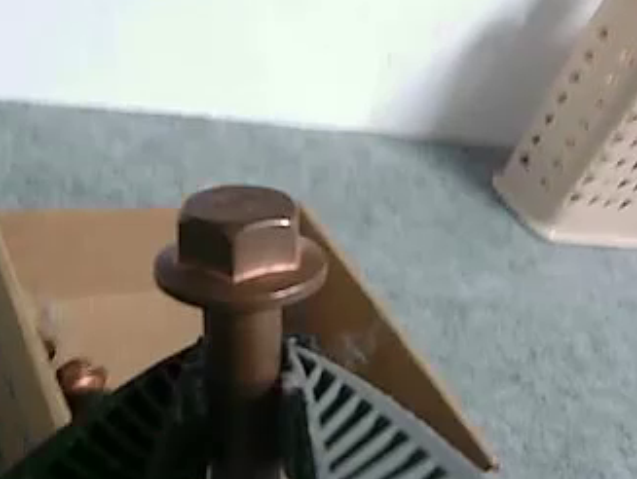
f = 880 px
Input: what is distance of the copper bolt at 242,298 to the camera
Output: 10.8cm
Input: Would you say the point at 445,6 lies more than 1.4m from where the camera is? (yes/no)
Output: no
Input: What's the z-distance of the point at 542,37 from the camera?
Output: 65.5cm
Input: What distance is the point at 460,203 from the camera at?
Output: 61.1cm
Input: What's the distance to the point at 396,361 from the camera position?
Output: 36.1cm
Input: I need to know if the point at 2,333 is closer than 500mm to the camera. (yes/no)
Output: yes
